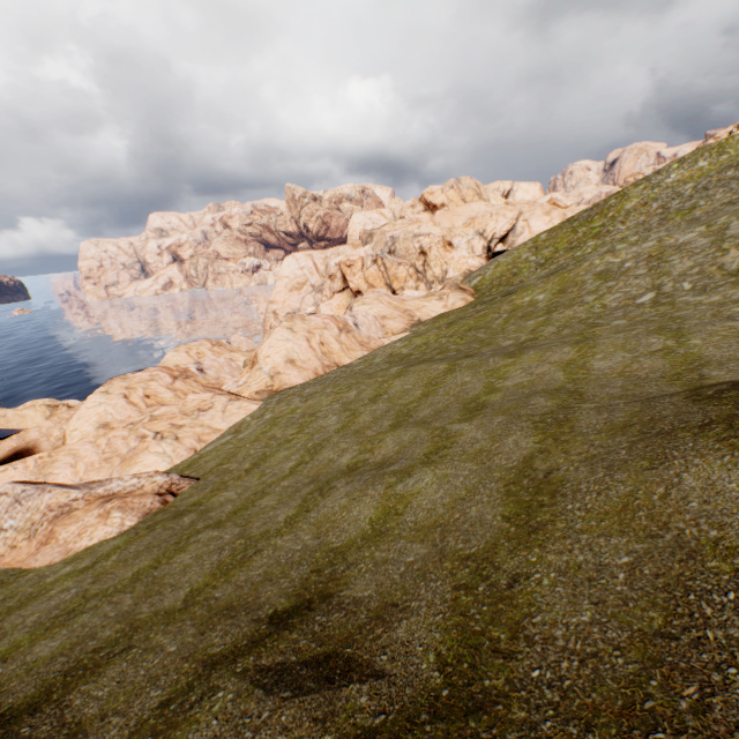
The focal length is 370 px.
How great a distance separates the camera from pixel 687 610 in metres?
3.62

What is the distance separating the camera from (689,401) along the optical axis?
7.87 m

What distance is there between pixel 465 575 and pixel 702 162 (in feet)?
220

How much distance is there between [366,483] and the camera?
420 inches

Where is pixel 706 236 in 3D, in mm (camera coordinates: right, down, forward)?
(22930, -9085, 25172)

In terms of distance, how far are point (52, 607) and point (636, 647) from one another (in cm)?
1289

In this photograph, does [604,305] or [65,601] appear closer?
[65,601]

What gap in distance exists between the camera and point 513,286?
48.8 metres

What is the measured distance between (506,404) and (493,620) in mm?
9046

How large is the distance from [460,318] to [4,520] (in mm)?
34322

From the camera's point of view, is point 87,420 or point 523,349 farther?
point 87,420

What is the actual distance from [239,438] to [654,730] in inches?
860

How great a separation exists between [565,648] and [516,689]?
2.22ft

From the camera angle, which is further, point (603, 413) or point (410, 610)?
point (603, 413)

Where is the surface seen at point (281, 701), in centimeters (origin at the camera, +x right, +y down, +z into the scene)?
(-95, 358, 399)

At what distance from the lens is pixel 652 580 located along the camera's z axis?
13.6 ft

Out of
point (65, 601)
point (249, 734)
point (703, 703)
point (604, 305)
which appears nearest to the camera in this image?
point (703, 703)

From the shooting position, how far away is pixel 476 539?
645 cm

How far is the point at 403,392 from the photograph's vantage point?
740 inches

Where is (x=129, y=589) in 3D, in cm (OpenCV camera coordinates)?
(-604, 555, 932)

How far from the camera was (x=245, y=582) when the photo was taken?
311 inches

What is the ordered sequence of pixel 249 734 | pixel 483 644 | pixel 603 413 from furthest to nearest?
pixel 603 413 > pixel 483 644 > pixel 249 734

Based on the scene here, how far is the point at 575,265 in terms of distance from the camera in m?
41.5
